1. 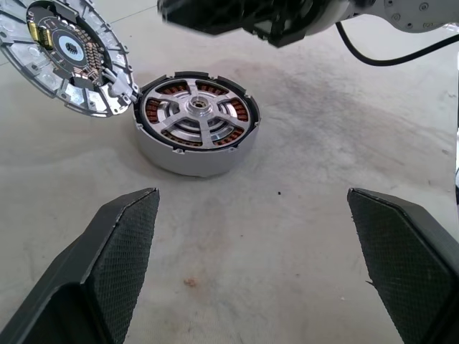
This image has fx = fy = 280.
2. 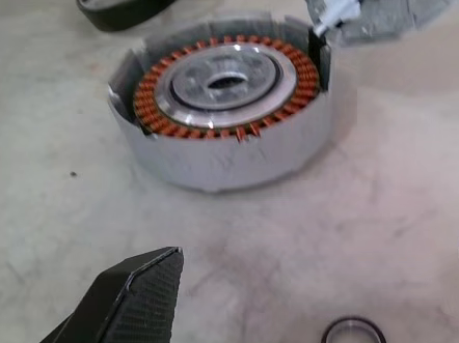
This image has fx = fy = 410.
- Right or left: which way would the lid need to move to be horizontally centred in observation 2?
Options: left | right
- left
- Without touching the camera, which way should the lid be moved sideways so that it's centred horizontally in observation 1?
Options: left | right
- right
